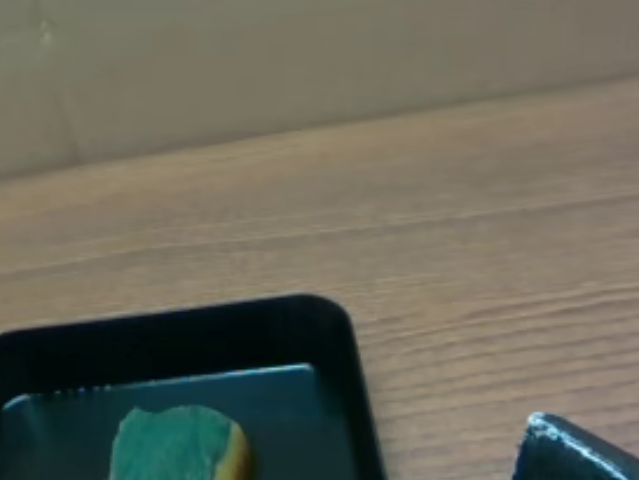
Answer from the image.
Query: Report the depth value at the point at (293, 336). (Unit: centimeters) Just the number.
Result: 36.8
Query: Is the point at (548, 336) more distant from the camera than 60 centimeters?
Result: No
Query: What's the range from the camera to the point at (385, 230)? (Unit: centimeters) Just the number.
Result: 48.6
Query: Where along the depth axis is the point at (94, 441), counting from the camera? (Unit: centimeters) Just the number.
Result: 34.4
